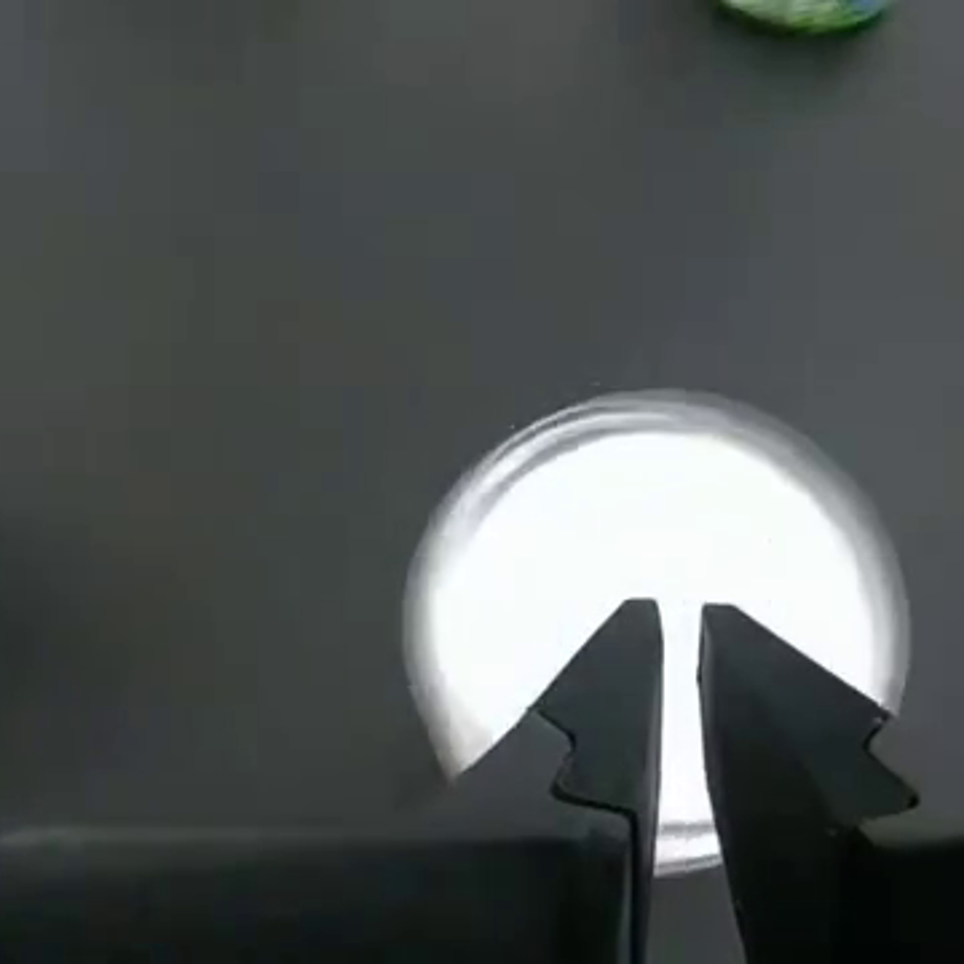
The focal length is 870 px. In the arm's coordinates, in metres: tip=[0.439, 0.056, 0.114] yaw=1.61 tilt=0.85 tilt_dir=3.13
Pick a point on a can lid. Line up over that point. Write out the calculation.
Can lid: pixel (654, 574)
Where the gripper would land: (618, 785)
Offset right in the picture ≈ 0.001 m
Offset up in the picture ≈ 0.025 m
Picture right, in the arm's axes = (cos(yaw), sin(yaw)) = (cos(1.61), sin(1.61)) = (-0.039, 0.999)
Picture up, in the arm's axes = (-sin(yaw), cos(yaw)) = (-0.999, -0.039)
Move = offset right × picture right + offset up × picture up = 0.001 × (-0.039, 0.999) + 0.025 × (-0.999, -0.039) = (-0.025, 0.000) m
Target = tip + move = (0.439, 0.056) + (-0.025, 0.000) = (0.414, 0.056) m
Distance to move = √((-0.025)² + 0.000²) = 0.025 m
Already lined up (within 0.02 m)? 0.025 ≥ 0.02, so no
